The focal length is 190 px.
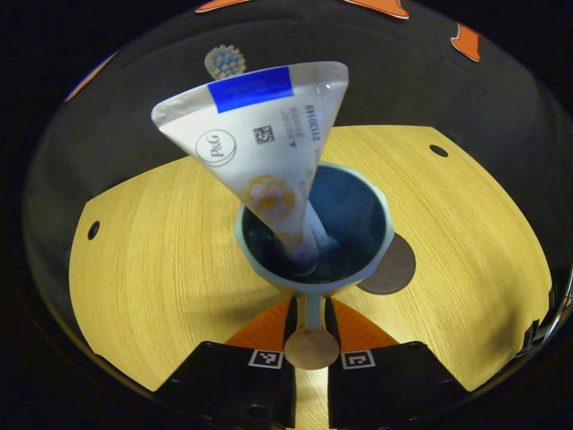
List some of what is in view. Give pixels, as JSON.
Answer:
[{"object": "cup", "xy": [313, 238]}, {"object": "counter", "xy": [163, 238]}]

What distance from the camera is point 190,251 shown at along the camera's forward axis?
0.244 metres

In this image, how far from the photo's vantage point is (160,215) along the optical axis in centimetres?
28.9

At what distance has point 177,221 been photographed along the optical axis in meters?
0.277

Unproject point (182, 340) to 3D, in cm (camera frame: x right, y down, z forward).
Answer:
(-14.1, 18.1, 16.8)

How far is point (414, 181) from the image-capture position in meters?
0.278

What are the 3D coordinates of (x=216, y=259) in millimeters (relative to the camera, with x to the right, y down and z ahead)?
(-94, 65, 234)

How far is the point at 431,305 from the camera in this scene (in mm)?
161

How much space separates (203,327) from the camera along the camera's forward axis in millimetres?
181

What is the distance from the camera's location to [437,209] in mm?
240

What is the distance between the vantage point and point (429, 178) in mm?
279

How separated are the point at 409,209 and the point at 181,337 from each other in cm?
38.5
